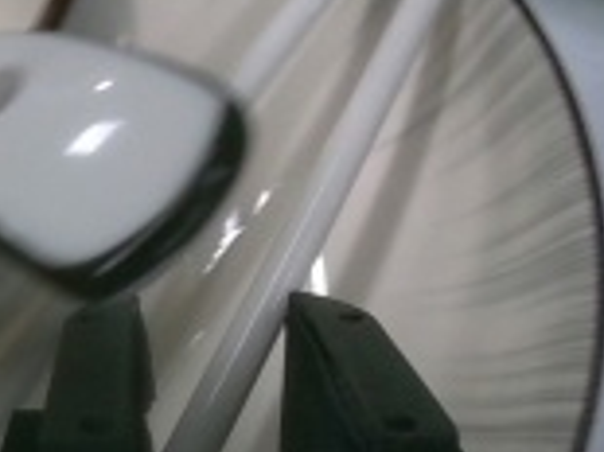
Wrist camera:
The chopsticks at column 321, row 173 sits 14.9 centimeters from the camera.
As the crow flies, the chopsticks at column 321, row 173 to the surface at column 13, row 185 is 9.6 centimeters.
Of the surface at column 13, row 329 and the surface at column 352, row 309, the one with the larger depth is the surface at column 13, row 329.
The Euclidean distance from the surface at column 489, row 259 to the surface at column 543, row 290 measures 1.2 centimeters.
